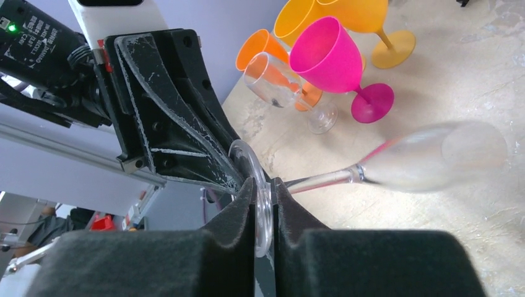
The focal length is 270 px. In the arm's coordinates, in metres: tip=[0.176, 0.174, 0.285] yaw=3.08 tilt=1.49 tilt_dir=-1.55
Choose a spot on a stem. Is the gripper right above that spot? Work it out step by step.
Stem: at (379, 32)
Where the gripper would land: (435, 253)
Offset right in the image ≈ 0.038 m, ignoring height (the point only appears left of the landing spot because of the viewpoint)
Offset up in the image ≈ 0.321 m
Image right, in the arm's axes = (cos(yaw), sin(yaw)) = (cos(3.08), sin(3.08)) = (-0.998, 0.062)
Image up, in the arm's axes = (-sin(yaw), cos(yaw)) = (-0.062, -0.998)
Move = offset right * image right + offset up * image up = 0.038 * (-0.998, 0.062) + 0.321 * (-0.062, -0.998) = (-0.058, -0.318) m
Target = tip + move = (0.176, 0.174) + (-0.058, -0.318) = (0.118, -0.144) m
Length of the move = sqrt((-0.058)^2 + (-0.318)^2) = 0.323 m
Lined up (within 0.02 m)? 0.323 >= 0.02, so no
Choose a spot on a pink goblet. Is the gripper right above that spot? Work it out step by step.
Pink goblet: at (338, 73)
Where the gripper would land: (435, 253)
Offset right in the image ≈ -0.010 m
Offset up in the image ≈ 0.205 m
Image right, in the arm's axes = (cos(yaw), sin(yaw)) = (cos(3.08), sin(3.08)) = (-0.998, 0.062)
Image up, in the arm's axes = (-sin(yaw), cos(yaw)) = (-0.062, -0.998)
Move = offset right * image right + offset up * image up = -0.010 * (-0.998, 0.062) + 0.205 * (-0.062, -0.998) = (-0.003, -0.205) m
Target = tip + move = (0.176, 0.174) + (-0.003, -0.205) = (0.173, -0.031) m
Length of the move = sqrt((-0.003)^2 + (-0.205)^2) = 0.205 m
Lined up (within 0.02 m)? 0.205 >= 0.02, so no
